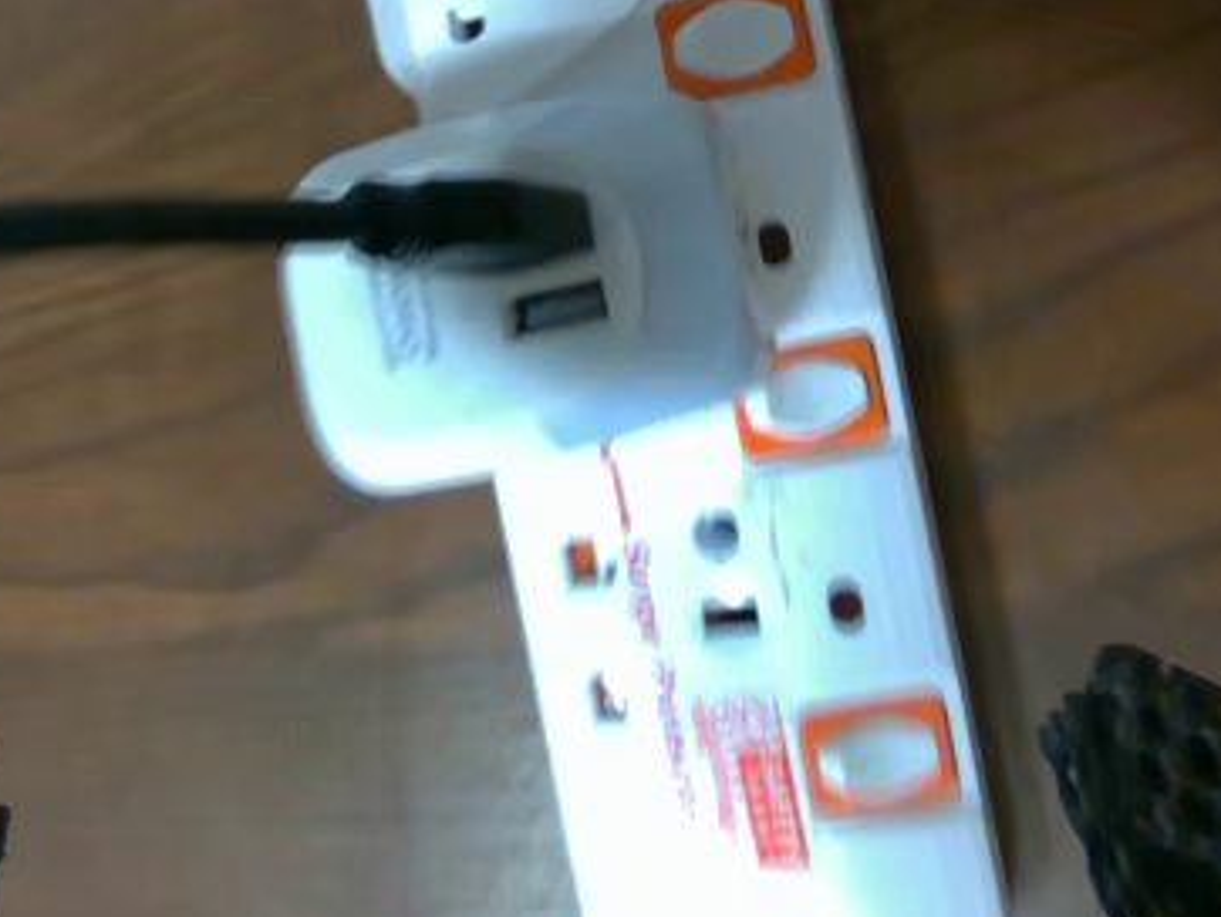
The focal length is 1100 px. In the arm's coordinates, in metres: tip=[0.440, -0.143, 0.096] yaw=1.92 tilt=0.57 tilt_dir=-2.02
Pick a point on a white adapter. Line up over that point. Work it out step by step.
White adapter: pixel (470, 369)
Where the gripper would land: (699, 589)
Offset right in the picture ≈ -0.024 m
Offset up in the picture ≈ 0.034 m
Picture right, in the arm's axes = (cos(yaw), sin(yaw)) = (cos(1.92), sin(1.92)) = (-0.342, 0.940)
Picture up, in the arm's axes = (-sin(yaw), cos(yaw)) = (-0.940, -0.342)
Move = offset right * picture right + offset up * picture up = -0.024 * (-0.342, 0.940) + 0.034 * (-0.940, -0.342) = (-0.024, -0.034) m
Target = tip + move = (0.440, -0.143) + (-0.024, -0.034) = (0.416, -0.177) m
Distance to move = sqrt((-0.024)^2 + (-0.034)^2) = 0.042 m
Lined up already (within 0.02 m)? 0.042 >= 0.02, so no
